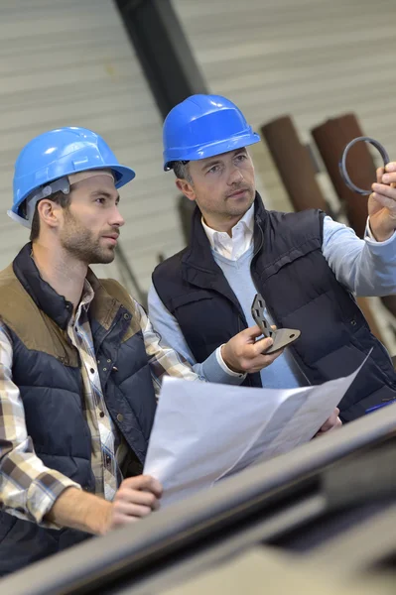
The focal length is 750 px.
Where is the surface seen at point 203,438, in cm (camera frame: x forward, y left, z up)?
(124, -1, -24)

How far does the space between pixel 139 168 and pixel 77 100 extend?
609mm

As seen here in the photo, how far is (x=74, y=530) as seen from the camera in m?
1.76

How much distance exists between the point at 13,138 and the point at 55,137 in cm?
294

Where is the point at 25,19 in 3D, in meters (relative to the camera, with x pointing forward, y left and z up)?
(4.93, 1.14, 1.84)

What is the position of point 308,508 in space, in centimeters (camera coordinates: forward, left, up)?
(107, -16, -30)

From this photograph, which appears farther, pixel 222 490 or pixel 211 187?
pixel 211 187

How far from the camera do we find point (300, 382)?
90.7 inches

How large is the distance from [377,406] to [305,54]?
4.41 m

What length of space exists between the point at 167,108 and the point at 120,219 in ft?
10.7

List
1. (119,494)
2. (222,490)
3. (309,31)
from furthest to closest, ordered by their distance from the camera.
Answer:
(309,31), (119,494), (222,490)

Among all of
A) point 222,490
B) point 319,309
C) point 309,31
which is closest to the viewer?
point 222,490

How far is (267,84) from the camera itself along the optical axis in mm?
5777

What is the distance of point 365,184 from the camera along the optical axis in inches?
177

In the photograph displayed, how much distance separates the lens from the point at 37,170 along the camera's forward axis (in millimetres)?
2049

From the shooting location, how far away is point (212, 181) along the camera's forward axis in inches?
97.0

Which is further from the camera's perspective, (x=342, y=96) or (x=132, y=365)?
(x=342, y=96)

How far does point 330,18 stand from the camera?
19.7 feet

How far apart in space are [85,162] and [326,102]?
433 centimetres

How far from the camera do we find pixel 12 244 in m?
4.76

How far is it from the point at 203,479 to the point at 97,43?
438 centimetres

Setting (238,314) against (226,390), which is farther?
(238,314)

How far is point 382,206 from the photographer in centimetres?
207
